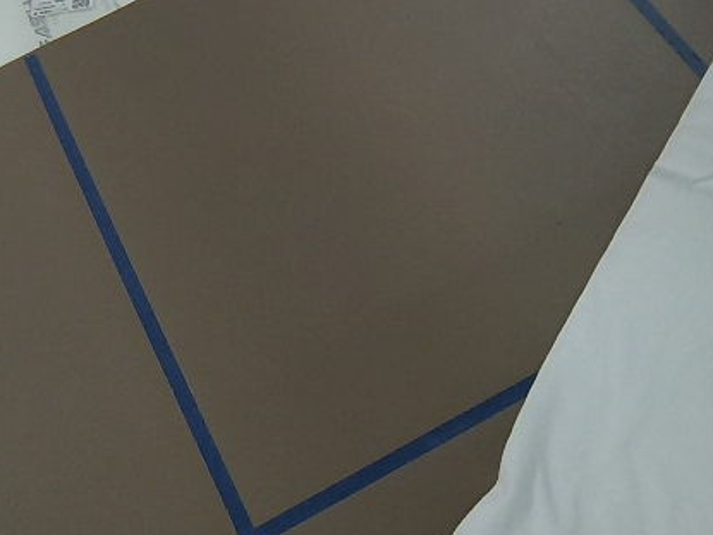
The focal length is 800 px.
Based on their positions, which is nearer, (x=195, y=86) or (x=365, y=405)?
(x=365, y=405)

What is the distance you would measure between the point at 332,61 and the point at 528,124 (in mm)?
146

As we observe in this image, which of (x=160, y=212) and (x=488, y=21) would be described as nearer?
(x=160, y=212)

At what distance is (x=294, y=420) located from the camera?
47.2 centimetres

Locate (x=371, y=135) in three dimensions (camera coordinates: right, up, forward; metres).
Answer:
(0.010, 0.090, 0.547)

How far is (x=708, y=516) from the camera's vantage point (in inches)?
17.09

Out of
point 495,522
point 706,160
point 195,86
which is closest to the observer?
point 495,522

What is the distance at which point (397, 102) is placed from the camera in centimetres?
55.7

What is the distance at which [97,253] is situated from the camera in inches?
20.76

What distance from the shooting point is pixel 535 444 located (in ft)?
1.496

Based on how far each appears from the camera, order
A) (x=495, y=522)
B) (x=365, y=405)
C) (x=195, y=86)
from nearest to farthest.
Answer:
1. (x=495, y=522)
2. (x=365, y=405)
3. (x=195, y=86)

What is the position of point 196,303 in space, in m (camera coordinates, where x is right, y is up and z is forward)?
(-0.102, -0.023, 0.508)

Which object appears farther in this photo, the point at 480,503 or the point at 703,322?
the point at 703,322

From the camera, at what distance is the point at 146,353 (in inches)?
19.53

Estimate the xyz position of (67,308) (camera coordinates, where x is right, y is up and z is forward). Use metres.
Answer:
(-0.188, -0.027, 0.513)

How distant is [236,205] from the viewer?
534 mm

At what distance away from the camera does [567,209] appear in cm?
51.4

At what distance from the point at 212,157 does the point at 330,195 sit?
0.089 metres

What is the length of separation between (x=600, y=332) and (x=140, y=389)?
11.05 inches

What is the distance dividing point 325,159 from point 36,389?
239 mm

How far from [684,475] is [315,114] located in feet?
1.065

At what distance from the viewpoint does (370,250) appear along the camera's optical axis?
1.684ft
